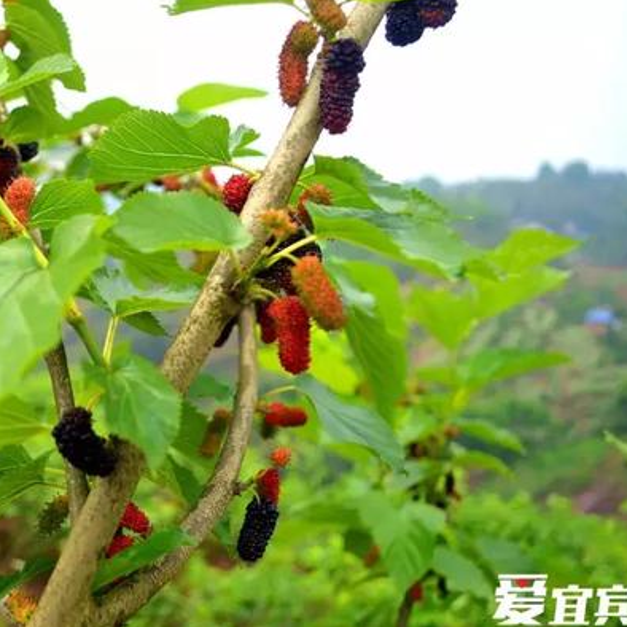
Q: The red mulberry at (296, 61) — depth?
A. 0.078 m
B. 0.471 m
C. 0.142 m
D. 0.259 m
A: B
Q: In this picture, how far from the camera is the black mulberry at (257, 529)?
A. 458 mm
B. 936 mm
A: A
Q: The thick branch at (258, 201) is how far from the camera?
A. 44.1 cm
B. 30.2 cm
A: A
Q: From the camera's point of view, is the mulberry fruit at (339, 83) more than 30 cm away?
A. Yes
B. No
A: A
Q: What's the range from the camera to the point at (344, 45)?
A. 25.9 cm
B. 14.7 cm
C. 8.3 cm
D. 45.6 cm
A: D
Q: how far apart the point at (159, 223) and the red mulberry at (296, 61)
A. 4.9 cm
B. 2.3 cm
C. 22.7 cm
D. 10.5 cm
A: D
